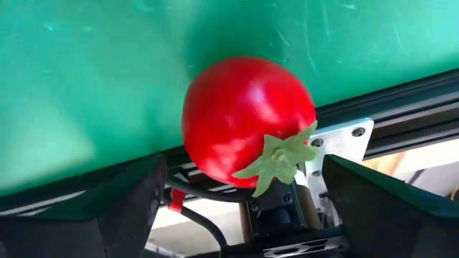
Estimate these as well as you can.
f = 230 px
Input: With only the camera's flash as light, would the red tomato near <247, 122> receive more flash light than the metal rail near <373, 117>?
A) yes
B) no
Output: A
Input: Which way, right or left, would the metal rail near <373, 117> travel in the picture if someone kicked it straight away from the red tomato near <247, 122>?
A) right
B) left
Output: A
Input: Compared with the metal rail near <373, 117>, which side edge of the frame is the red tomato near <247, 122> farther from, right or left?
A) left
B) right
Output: B
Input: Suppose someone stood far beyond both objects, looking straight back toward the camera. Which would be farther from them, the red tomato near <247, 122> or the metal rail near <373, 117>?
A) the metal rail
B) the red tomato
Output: B
